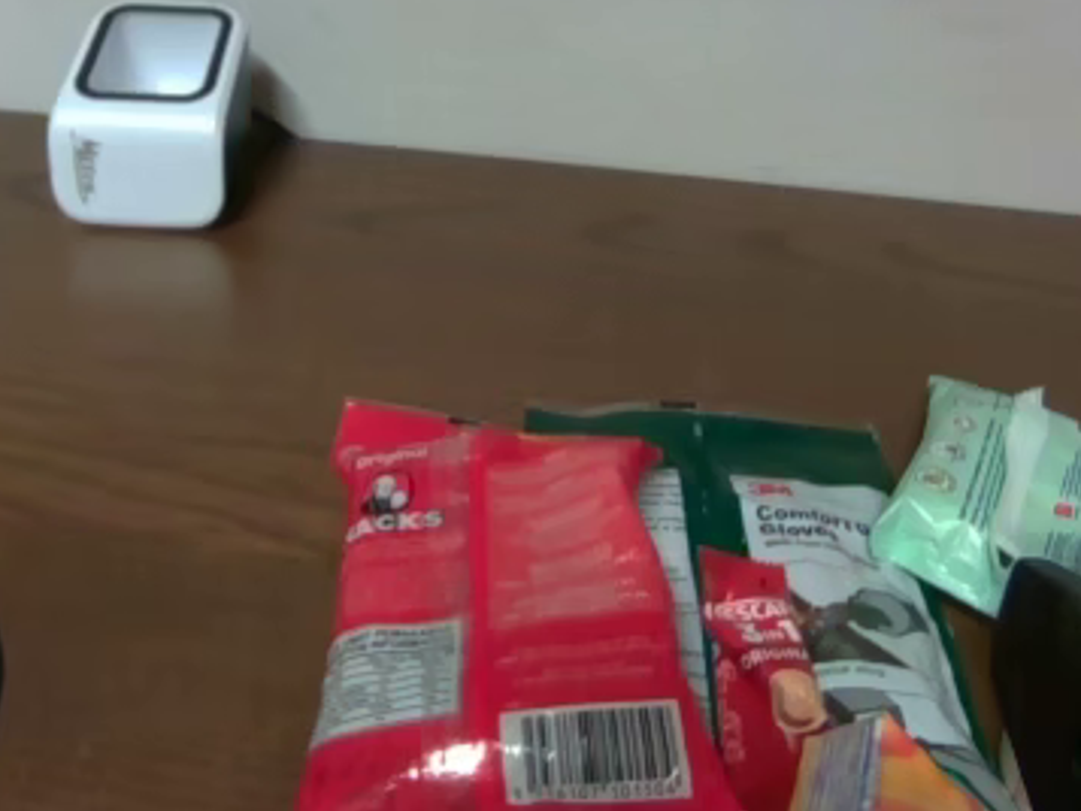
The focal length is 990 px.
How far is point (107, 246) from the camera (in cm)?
50.0
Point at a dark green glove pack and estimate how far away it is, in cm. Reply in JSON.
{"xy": [834, 549], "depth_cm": 32.4}
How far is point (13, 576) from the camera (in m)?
0.32
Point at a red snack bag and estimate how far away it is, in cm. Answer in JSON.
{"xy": [489, 636], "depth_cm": 25.9}
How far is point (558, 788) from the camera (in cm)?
23.0
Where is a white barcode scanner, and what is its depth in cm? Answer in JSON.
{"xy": [146, 116], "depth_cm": 48.6}
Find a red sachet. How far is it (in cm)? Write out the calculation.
Pixel: (767, 636)
Opposite edges: (718, 700), (820, 687)
Apparent span = sqrt((820 - 718)^2 + (700 - 687)^2) = 103 px
True span ≈ 2.8 cm
Distance = focal length * true span / apparent span = 990 * 2.8 / 103 = 26.9 cm
